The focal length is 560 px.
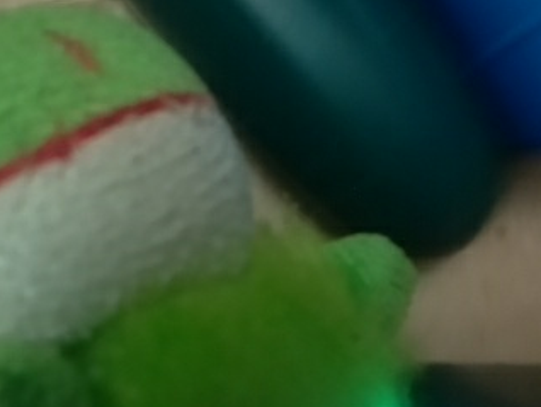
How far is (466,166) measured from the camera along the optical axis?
0.217 feet

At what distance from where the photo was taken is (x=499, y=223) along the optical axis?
0.276 feet

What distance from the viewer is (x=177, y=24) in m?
0.066

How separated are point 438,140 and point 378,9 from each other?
0.61 inches

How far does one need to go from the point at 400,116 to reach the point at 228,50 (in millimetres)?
20

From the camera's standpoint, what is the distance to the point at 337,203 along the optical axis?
6.9 centimetres

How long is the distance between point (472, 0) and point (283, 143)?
0.080 feet

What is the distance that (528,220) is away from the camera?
0.277ft

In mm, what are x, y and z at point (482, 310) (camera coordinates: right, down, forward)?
(30, 15, 84)

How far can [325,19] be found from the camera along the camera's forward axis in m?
0.061

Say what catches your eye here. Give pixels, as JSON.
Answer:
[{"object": "green animal", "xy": [65, 232]}]

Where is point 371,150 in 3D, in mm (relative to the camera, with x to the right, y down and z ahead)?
(11, -6, 64)

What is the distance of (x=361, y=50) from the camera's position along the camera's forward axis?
0.061 metres

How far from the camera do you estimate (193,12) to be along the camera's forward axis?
65 mm
